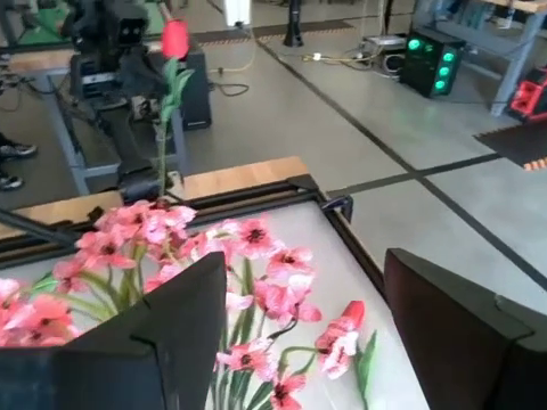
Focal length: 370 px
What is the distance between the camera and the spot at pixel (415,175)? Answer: Around 92.5in.
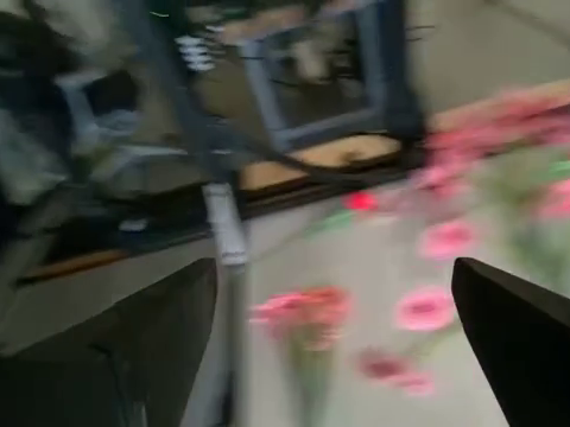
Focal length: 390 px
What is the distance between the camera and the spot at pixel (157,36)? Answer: Around 21.9in.
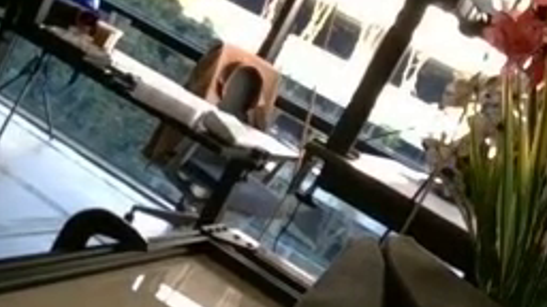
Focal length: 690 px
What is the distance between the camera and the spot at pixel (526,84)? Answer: Around 13.6in.
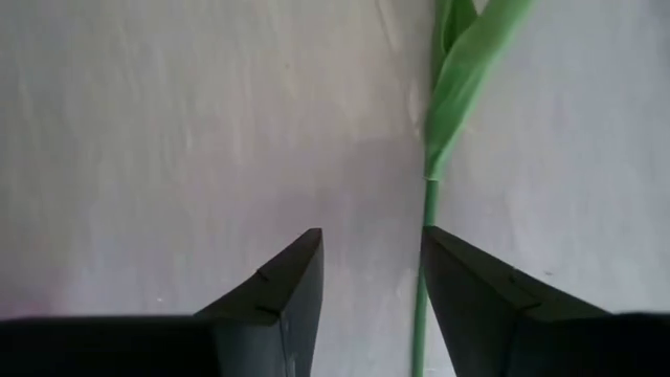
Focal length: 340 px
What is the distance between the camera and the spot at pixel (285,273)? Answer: Around 2.9in.
